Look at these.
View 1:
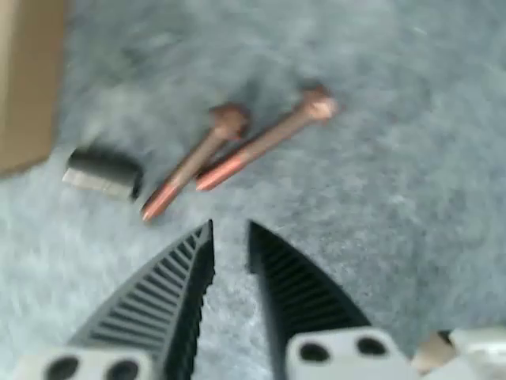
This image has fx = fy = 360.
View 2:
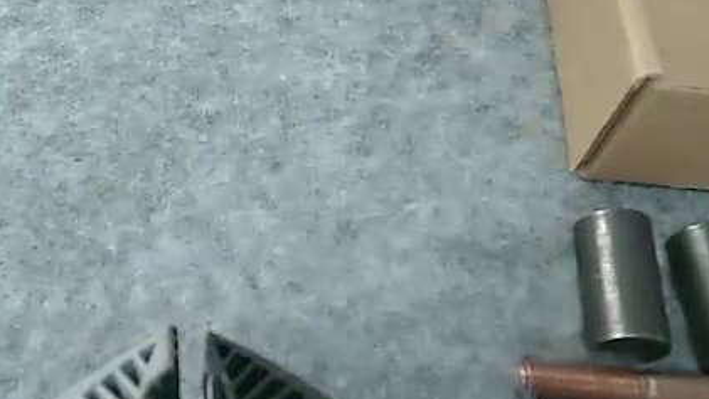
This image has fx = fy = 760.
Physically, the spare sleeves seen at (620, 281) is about 3 cm in length.
